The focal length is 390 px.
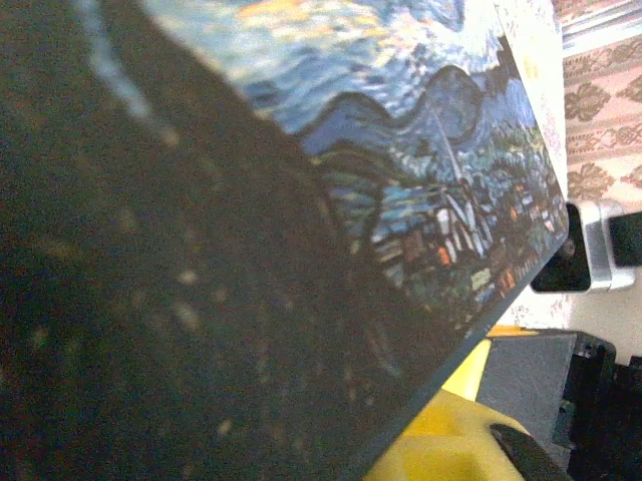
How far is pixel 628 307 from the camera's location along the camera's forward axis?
0.589 metres

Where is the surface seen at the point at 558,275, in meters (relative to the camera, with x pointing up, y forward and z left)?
(-0.016, 0.185, -0.112)

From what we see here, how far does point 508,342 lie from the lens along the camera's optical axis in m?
0.140

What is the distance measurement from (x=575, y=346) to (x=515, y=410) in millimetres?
36

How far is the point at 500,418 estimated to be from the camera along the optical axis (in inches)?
2.58

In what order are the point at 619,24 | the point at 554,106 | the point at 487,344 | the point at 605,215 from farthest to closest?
the point at 619,24, the point at 554,106, the point at 605,215, the point at 487,344

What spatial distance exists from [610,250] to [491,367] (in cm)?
7.9

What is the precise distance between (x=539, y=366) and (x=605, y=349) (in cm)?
3.2

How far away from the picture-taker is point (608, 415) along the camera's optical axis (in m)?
0.144

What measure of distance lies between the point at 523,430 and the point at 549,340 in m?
0.096

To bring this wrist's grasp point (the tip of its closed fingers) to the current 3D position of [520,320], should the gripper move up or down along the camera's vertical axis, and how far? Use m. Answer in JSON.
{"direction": "down", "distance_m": 0.047}

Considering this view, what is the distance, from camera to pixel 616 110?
0.629 meters

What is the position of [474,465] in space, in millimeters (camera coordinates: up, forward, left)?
(-35, 60, -23)

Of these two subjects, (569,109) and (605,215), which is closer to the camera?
(605,215)

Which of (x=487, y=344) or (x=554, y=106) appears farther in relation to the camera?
(x=554, y=106)

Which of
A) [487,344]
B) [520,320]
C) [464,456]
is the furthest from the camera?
[520,320]

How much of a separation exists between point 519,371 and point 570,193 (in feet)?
2.100

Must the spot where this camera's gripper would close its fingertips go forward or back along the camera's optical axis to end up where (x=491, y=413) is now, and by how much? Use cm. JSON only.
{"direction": "back", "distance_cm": 2.6}

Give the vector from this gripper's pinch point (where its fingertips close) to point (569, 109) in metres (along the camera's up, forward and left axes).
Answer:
(0.264, 0.581, -0.426)

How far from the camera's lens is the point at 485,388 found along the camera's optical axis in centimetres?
13.7

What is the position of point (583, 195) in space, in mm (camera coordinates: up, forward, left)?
(76, 647, -433)

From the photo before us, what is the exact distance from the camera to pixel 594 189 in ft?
2.089

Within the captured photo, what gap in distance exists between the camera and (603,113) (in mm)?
640

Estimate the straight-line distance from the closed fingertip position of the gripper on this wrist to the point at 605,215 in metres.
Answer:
0.146

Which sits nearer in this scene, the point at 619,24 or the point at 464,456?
the point at 464,456

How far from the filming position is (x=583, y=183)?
0.649 meters
